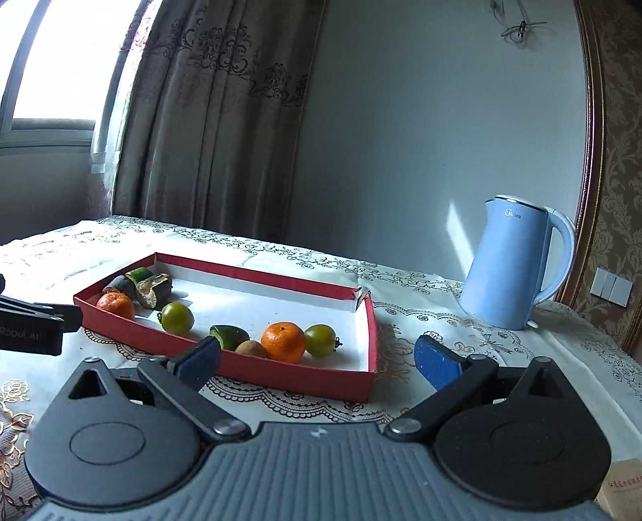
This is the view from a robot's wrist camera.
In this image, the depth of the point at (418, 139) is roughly 106.2 cm.
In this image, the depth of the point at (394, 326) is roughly 40.6 cm.
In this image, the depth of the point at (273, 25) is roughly 102.8 cm.
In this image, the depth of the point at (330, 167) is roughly 128.4 cm.
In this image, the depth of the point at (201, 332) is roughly 29.9 cm.
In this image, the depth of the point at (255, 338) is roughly 31.2 cm.
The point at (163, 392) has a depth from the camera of 6.7 cm.
